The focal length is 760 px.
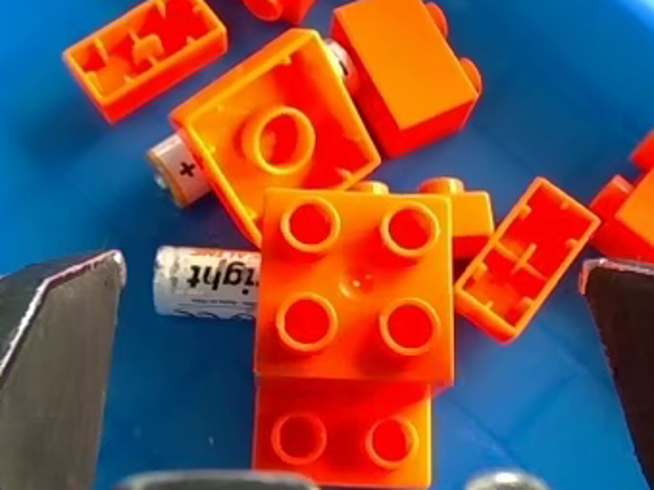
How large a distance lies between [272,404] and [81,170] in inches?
3.11

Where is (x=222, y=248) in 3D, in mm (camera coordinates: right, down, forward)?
(-23, 1, 169)

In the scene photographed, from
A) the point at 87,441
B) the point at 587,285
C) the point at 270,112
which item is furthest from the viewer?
the point at 270,112

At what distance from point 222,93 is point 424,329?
64 mm

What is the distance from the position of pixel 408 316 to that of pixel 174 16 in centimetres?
9.2

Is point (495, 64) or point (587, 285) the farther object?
point (495, 64)

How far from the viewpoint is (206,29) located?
171 mm

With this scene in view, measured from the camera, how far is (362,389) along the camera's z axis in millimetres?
126

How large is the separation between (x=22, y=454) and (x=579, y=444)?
12.7 centimetres

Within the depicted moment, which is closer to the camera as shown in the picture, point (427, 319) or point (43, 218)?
point (427, 319)

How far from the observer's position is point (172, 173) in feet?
0.532

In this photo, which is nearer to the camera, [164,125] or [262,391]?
[262,391]

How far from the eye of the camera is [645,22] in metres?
0.192

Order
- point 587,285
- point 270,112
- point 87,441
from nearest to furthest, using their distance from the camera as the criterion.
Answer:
point 87,441 < point 587,285 < point 270,112

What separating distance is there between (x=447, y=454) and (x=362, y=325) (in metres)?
0.051

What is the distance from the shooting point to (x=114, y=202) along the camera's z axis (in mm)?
173

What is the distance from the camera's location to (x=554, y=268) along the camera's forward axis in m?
0.156

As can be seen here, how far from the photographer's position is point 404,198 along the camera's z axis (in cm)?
12.7

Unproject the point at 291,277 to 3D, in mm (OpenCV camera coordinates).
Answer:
(-6, 5, 125)

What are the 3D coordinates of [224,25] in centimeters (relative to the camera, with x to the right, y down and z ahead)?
(-2.5, -5.3, 18.5)

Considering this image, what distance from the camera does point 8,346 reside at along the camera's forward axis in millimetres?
69

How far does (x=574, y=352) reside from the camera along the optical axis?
16.9cm
